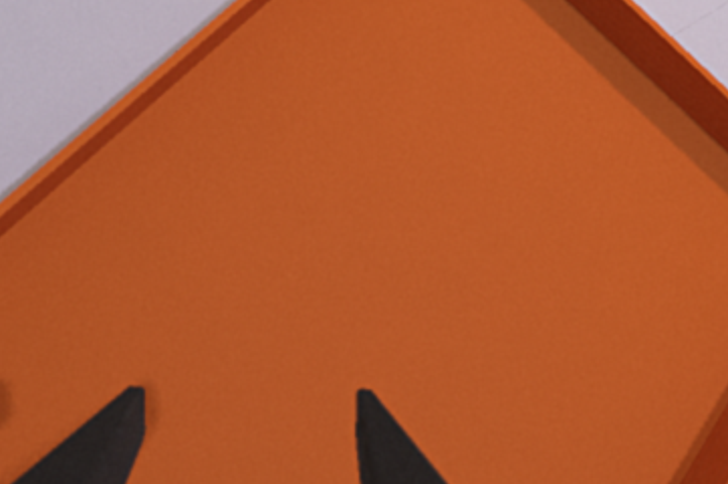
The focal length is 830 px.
1. How far is the tray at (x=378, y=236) from the end effector fingertips (inches)? Roughly is fine.
4 inches
2. How far is the point at (x=624, y=243) from the end effector fingertips (inches)? Roughly is fine.
7 inches
